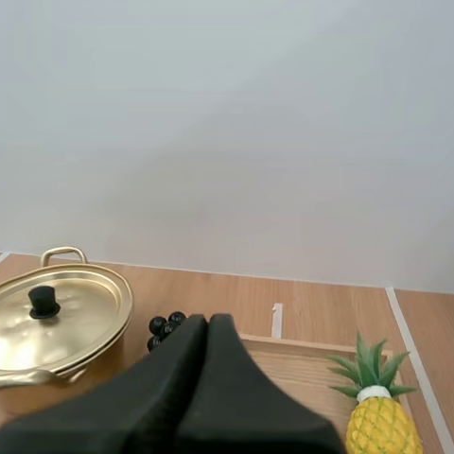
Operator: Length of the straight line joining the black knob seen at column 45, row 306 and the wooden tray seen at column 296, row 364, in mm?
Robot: 267 mm
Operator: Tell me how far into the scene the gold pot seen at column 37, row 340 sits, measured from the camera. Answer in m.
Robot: 0.337 m
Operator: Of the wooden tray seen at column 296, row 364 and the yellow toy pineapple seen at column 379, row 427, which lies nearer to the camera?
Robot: the yellow toy pineapple
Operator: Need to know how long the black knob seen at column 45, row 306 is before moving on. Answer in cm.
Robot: 3.2 cm
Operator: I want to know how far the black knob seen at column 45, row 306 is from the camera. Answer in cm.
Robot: 35.8 cm
